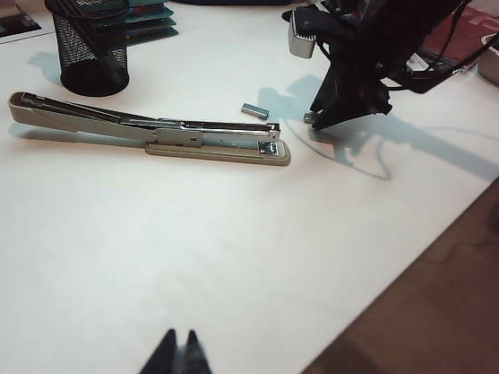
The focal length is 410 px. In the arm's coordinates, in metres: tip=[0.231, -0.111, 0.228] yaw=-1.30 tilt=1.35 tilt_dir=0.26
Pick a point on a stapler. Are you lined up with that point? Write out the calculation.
Stapler: at (195, 131)
Where the gripper would land, going straight down: below the image
Offset right in the image ~ -0.012 m
Offset up in the image ~ 0.308 m
Image right, in the arm's axes = (cos(yaw), sin(yaw)) = (cos(-1.30), sin(-1.30)) = (0.267, -0.964)
Image up, in the arm's axes = (-sin(yaw), cos(yaw)) = (0.964, 0.267)
Move = offset right * image right + offset up * image up = -0.012 * (0.267, -0.964) + 0.308 * (0.964, 0.267) = (0.294, 0.094) m
Target = tip + move = (0.231, -0.111) + (0.294, 0.094) = (0.525, -0.017) m
Length of the move = sqrt(0.294**2 + 0.094**2) = 0.309 m
Lined up (within 0.02 m)? 0.309 >= 0.02, so no
